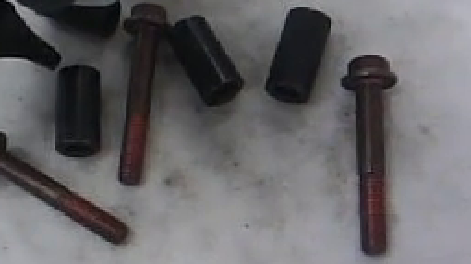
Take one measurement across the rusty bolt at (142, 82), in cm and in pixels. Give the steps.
Physical size ≈ 7.3 cm
Edges: (139, 184), (146, 5)
Size in the image = √((146 - 139)² + (184 - 5)²) = 179 px
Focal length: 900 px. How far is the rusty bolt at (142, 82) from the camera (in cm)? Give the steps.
Depth = focal length × physical size / size in the image = 900 × 7.3 / 179 = 36.7 cm
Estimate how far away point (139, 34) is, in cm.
36.8
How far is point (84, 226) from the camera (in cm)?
35.9
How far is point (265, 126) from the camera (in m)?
0.36
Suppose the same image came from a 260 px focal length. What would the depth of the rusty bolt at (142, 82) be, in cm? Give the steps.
Depth = focal length × physical size / size in the image = 260 × 7.3 / 179 = 10.6 cm
